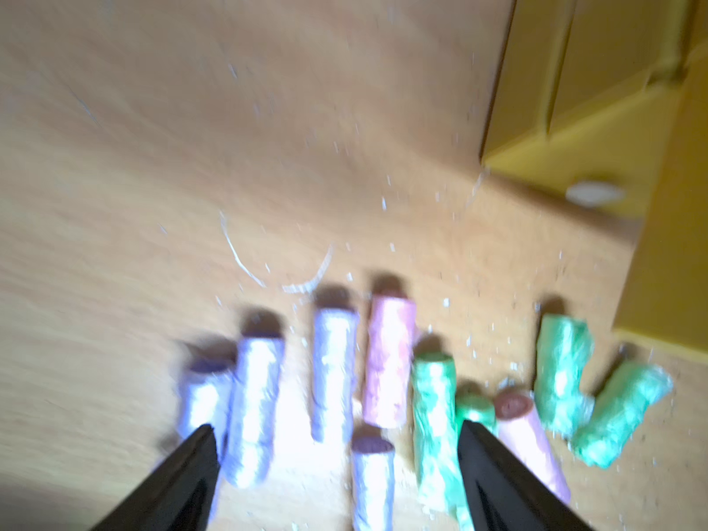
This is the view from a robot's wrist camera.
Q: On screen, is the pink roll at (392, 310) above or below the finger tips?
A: Above
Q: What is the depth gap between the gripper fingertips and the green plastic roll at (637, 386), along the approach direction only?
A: 0.152 meters
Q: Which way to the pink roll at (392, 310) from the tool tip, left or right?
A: Right
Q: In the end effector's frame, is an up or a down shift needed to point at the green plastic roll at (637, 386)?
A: Down
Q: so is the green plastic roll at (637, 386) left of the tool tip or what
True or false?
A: False
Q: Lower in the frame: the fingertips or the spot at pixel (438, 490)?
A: The spot at pixel (438, 490)
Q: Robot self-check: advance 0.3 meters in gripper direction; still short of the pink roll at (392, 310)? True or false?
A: False
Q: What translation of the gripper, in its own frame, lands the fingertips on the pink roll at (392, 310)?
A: Right 0.048 meters / down 0.052 meters / forward 0.142 meters
